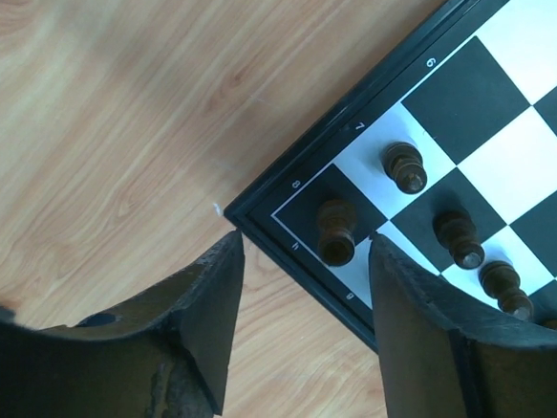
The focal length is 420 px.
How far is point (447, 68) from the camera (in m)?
0.153
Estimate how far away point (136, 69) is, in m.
0.180
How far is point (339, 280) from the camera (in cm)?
19.0
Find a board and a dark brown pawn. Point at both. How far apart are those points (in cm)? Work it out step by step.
Board: at (540, 90), depth ~ 15.4 cm
Dark brown pawn: at (337, 211), depth ~ 17.0 cm
Difference across the image ~ 8.8 cm
Depth difference = 17.0 - 15.4 = 1.6 cm
Straight-line distance = sqrt(difference across the image**2 + depth difference**2) = sqrt(8.8**2 + 1.6**2) = 8.9 cm
